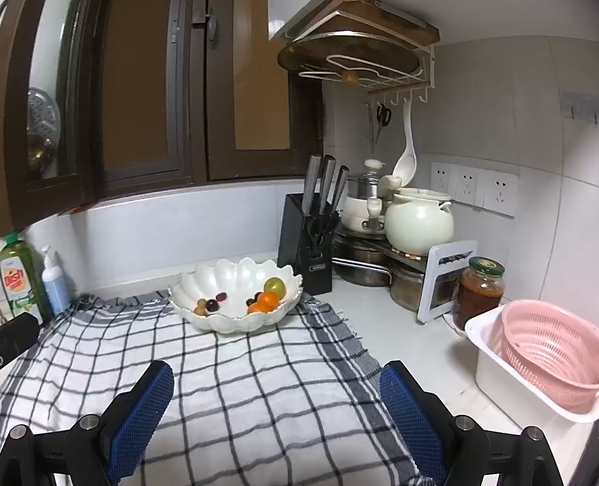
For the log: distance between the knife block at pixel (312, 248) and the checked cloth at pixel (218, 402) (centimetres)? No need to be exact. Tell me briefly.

Straight line: 39 centimetres.

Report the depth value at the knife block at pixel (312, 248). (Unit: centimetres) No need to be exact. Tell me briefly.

About 64 centimetres from the camera.

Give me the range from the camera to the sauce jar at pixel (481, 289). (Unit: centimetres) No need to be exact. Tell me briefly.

About 47 centimetres from the camera.

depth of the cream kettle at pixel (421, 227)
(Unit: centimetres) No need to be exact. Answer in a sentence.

The cream kettle at pixel (421, 227) sits about 53 centimetres away.

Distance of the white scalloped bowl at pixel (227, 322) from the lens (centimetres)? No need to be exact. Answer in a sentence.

It's roughly 46 centimetres from the lens.

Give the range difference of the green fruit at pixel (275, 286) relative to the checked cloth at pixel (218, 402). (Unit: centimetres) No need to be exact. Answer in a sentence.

It's 26 centimetres deeper.

